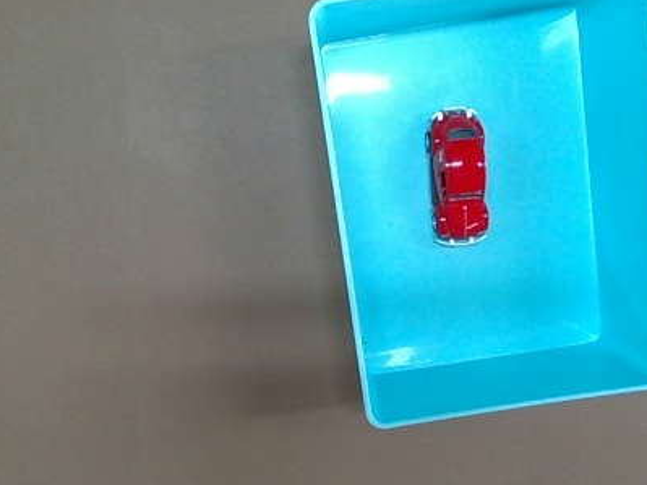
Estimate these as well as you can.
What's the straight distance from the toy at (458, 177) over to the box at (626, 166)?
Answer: 131 mm
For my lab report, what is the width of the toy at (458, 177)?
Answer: 43 mm
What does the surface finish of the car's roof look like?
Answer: Smooth and glossy
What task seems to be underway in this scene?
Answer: Possibly moving a toy car into or out of a bin
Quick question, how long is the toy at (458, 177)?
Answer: 108 mm
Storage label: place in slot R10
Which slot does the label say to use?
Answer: The label says to use slot R10.
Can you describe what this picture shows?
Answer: A small red toy car sits inside a blue plastic bin on a plain brownish surface.
